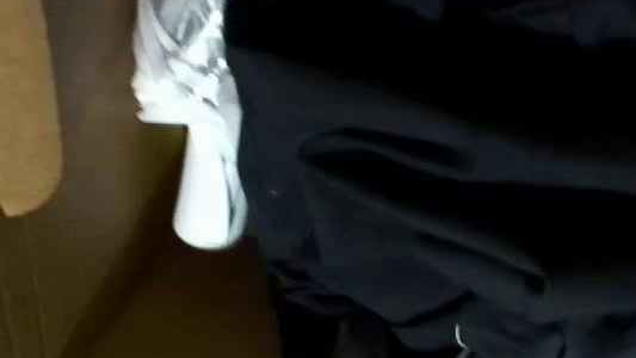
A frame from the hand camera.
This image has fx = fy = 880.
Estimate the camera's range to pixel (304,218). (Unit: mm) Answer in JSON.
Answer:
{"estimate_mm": 346}
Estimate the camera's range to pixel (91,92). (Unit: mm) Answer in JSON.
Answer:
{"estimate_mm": 396}
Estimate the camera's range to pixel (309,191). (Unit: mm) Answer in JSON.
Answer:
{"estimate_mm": 321}
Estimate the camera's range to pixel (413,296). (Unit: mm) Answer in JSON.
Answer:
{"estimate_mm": 338}
